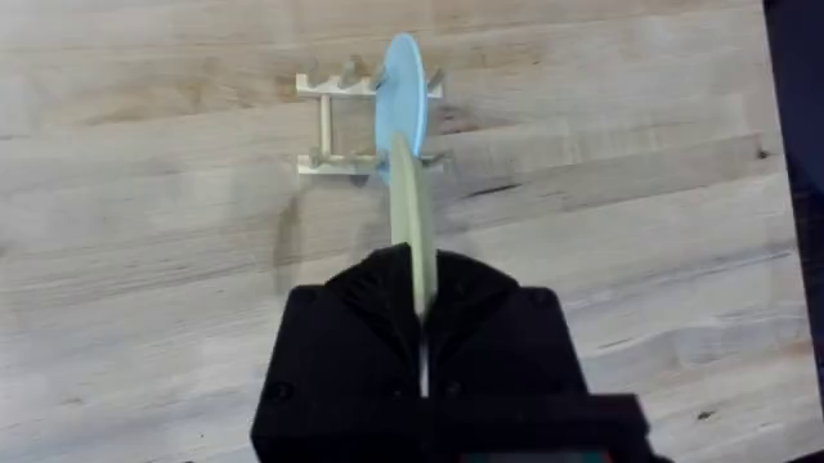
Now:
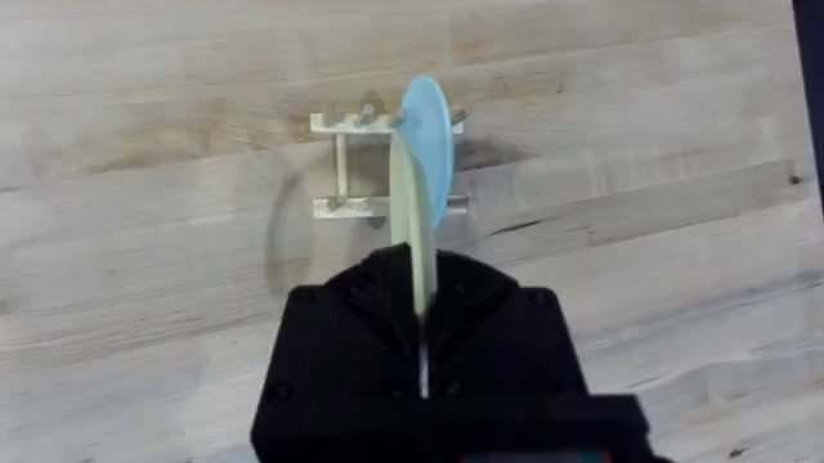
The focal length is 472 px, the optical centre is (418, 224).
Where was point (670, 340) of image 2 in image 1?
[641, 303]
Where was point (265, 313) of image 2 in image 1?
[250, 264]
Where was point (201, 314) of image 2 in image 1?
[189, 263]
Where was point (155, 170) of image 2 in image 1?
[147, 124]
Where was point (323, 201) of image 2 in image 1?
[307, 157]
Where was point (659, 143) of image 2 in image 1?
[632, 114]
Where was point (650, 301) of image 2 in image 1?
[622, 266]
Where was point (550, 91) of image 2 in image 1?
[527, 62]
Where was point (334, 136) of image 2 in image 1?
[318, 97]
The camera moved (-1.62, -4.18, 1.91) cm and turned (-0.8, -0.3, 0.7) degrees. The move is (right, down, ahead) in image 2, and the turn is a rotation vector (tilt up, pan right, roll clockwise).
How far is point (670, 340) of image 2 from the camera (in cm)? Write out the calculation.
Match in image 1: (641, 303)
Lens distortion: small
Without the rotation = (641, 303) rotated by (0.8, 0.3, -0.7) degrees = (644, 294)
Disparity in y = 294 - 340 = -46 px
Pixels from centre = 294 - 224 = 70 px
Depth = (focal length × move down - pixels from centre × move ahead) / disparity = (472 × (-4.18) - 70 × 1.91) / (-46) = (-1972.96 - 133.7) / (-46) = -2106.66 / (-46) = 45.8 cm
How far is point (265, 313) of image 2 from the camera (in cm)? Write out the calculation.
Match in image 1: (250, 264)
Lens distortion: small
Without the rotation = (250, 264) rotated by (0.8, 0.3, -0.7) degrees = (253, 259)
Disparity in y = 259 - 313 = -54 px
Pixels from centre = 259 - 224 = 35 px
Depth = (focal length × move down - pixels from centre × move ahead) / disparity = (472 × (-4.18) - 35 × 1.91) / (-54) = (-1972.96 - 66.85) / (-54) = -2039.81 / (-54) = 37.8 cm
